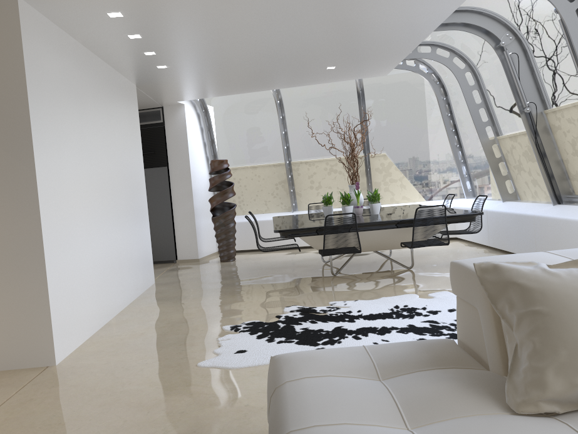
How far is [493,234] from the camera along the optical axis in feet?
27.8

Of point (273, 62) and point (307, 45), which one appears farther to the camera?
point (273, 62)

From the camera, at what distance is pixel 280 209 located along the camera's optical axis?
37.3 feet

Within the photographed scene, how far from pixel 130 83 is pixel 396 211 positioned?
13.7 ft

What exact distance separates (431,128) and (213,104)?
4182 millimetres

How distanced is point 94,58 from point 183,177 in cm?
420

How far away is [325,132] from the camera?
10.7 m

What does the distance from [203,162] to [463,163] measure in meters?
4.96

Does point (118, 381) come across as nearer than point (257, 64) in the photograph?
Yes

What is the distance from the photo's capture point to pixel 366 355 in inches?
98.3

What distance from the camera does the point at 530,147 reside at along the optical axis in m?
7.65

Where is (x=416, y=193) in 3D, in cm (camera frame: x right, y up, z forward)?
(247, 46, 1076)

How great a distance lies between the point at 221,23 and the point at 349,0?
1.27 meters

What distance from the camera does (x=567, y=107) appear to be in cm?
639

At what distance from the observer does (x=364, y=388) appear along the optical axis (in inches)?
83.2

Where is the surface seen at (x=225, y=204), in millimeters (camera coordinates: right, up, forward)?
(-1170, 236, 10164)

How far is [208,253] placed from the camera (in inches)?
425

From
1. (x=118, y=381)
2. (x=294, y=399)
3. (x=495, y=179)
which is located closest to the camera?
(x=294, y=399)

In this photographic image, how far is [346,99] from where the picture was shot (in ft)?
34.2

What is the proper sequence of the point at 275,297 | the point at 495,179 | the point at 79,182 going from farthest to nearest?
the point at 495,179 > the point at 275,297 > the point at 79,182

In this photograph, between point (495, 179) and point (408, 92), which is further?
point (408, 92)

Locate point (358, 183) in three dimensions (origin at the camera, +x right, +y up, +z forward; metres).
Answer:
(0.98, 0.47, 7.83)

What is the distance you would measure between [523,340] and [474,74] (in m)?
7.41
